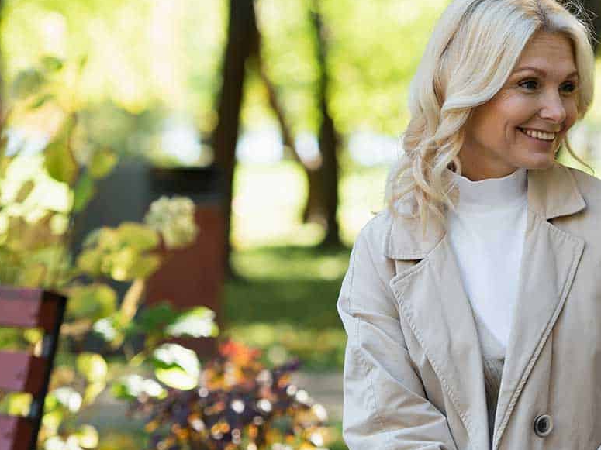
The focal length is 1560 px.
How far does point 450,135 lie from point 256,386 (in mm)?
1530

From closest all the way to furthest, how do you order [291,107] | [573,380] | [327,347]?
[573,380] → [327,347] → [291,107]

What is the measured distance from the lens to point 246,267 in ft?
73.7

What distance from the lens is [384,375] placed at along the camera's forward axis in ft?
11.3

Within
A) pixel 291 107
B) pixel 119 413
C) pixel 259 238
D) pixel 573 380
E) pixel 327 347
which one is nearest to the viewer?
pixel 573 380

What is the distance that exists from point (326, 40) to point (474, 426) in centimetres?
2458

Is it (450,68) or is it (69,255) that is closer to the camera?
(450,68)

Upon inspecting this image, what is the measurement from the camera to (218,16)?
32893 mm

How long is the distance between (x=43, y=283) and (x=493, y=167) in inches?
84.5

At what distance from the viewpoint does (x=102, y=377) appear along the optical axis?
519cm

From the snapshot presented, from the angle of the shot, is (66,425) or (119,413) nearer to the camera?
(66,425)

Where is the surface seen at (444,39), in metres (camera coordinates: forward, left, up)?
(3.58, -0.33, 0.43)

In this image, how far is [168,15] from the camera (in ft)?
98.4

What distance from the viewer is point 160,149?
57790mm

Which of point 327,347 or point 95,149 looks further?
point 327,347

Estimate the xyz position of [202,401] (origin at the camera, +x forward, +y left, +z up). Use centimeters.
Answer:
(481, 30, -54)

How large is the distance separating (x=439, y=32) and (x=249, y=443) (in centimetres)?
172

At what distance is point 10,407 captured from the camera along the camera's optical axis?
17.3 feet

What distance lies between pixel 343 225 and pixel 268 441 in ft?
87.1

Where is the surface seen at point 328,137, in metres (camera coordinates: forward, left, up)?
(26.39, -0.47, 1.48)

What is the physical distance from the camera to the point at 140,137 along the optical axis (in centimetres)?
5267

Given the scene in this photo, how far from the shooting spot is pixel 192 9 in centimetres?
3144

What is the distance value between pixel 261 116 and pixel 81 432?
1766 inches
